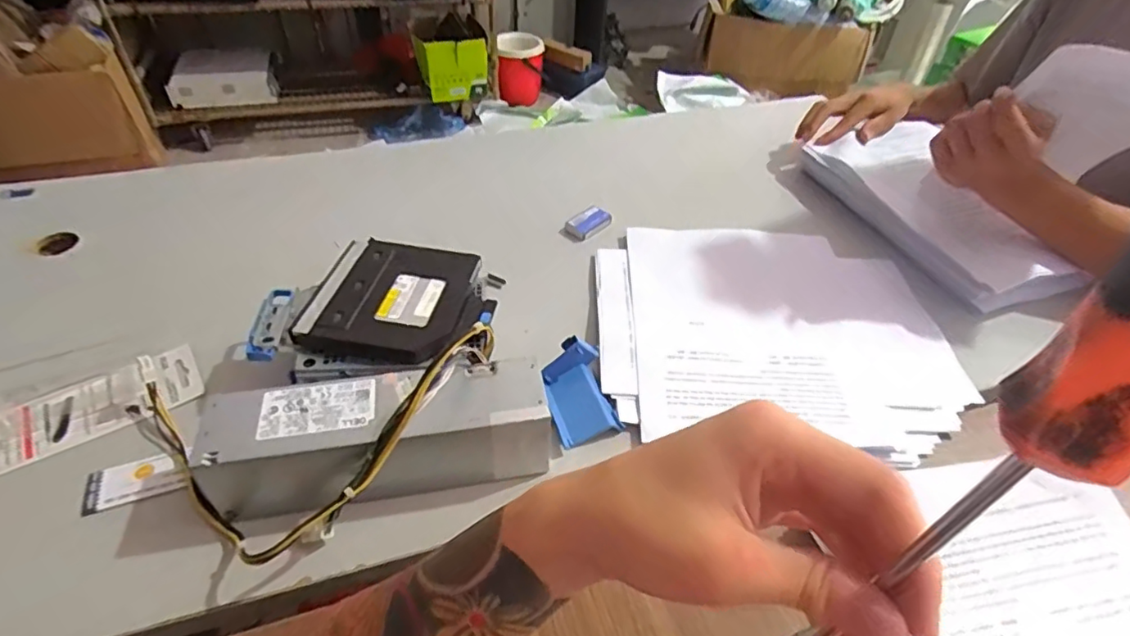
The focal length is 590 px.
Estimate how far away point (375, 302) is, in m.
0.53
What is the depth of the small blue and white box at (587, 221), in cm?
70.3
